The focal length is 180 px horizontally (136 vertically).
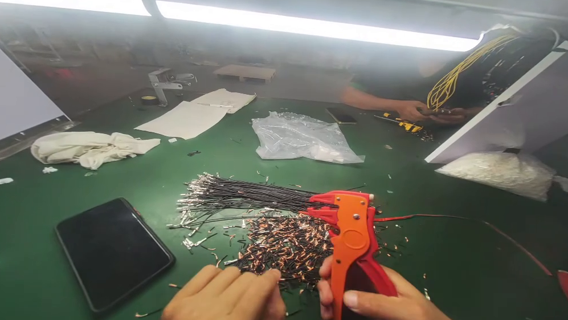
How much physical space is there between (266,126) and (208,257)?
365 millimetres

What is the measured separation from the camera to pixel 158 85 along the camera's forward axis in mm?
573

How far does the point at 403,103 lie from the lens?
0.654 m

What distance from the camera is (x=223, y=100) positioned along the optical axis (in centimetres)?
69.1

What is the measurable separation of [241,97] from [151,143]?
1.414 ft

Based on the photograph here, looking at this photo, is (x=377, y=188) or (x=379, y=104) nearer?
(x=377, y=188)

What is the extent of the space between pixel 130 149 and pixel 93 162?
0.064 metres

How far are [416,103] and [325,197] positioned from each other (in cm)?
68.7

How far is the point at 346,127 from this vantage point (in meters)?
0.621

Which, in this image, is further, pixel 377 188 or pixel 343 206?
pixel 377 188

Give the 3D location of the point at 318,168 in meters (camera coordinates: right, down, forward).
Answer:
(0.081, 0.027, 0.423)

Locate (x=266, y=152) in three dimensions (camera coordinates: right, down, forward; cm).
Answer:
(-4.1, -2.4, 42.4)

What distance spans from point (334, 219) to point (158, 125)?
21.61 inches

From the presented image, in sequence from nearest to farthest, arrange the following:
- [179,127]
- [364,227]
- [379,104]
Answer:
[364,227] → [179,127] → [379,104]

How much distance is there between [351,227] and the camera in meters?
0.193

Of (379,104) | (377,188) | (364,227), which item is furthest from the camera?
(379,104)

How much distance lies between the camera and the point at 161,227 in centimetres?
27.8

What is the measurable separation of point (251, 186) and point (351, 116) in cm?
57.2

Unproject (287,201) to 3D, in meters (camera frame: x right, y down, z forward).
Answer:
(0.006, 0.098, 0.328)

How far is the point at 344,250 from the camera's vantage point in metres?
0.190

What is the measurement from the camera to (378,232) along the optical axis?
0.297m

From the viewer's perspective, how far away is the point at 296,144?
0.425 meters
